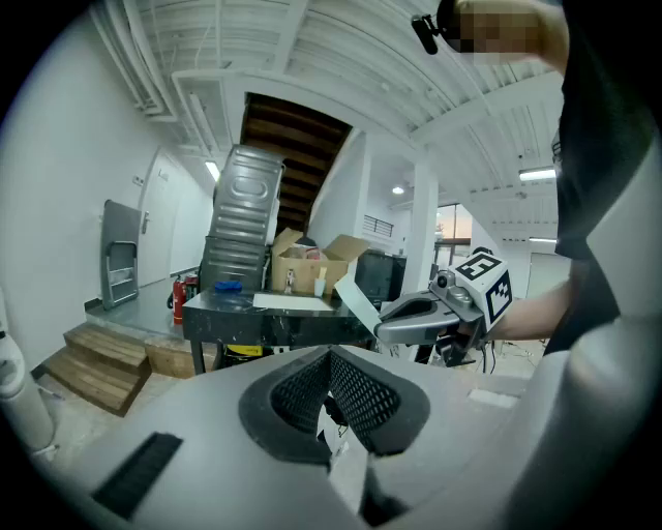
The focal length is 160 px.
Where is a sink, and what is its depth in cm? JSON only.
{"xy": [292, 301], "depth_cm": 87.5}
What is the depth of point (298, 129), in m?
1.59
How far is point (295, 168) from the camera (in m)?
2.04
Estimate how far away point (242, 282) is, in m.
1.21
